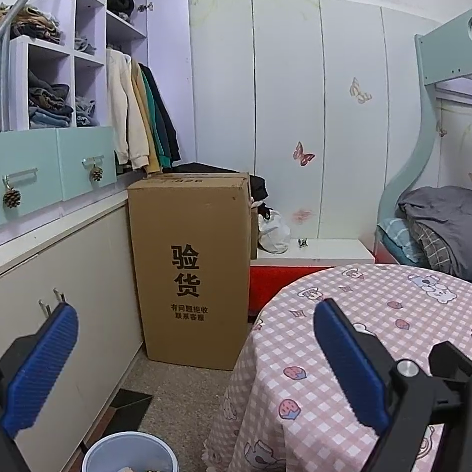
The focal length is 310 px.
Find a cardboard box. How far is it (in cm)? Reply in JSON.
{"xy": [190, 222], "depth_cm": 110.3}
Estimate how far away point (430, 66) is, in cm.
116.9
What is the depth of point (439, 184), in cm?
143.7
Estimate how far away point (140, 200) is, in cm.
112.2
